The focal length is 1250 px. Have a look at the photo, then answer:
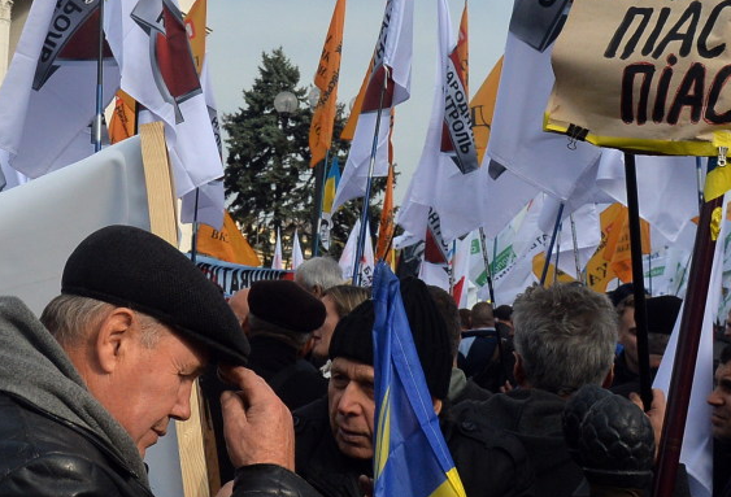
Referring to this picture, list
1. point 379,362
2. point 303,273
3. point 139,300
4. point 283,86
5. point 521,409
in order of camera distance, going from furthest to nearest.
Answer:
point 283,86, point 303,273, point 521,409, point 379,362, point 139,300

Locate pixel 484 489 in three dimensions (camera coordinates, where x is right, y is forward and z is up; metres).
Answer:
(0.28, 3.16, -0.58)

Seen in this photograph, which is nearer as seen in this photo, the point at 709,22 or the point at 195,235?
the point at 709,22

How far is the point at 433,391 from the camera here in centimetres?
327

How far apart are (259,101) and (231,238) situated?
3659 cm

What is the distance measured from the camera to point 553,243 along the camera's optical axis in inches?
344

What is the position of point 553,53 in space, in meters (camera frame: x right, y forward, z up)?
(0.45, 3.09, 0.47)

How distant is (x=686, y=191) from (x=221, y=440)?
18.9ft

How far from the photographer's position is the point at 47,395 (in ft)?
5.49

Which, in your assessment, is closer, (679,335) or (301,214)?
(679,335)

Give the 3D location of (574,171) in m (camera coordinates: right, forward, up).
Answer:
(0.89, 5.63, 0.34)

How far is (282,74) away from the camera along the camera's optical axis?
164ft

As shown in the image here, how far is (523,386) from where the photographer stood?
470cm

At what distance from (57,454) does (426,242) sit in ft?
38.6

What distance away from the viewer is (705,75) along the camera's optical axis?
297cm

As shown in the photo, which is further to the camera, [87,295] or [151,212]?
[151,212]

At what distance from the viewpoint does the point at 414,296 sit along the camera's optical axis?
3.32m

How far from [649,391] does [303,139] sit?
47.0 meters

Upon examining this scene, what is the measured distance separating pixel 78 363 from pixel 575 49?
1684 millimetres

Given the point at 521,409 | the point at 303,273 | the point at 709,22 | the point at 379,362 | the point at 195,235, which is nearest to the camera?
the point at 379,362

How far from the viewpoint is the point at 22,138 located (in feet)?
25.0

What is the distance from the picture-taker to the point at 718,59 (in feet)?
9.71

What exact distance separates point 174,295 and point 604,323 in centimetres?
263
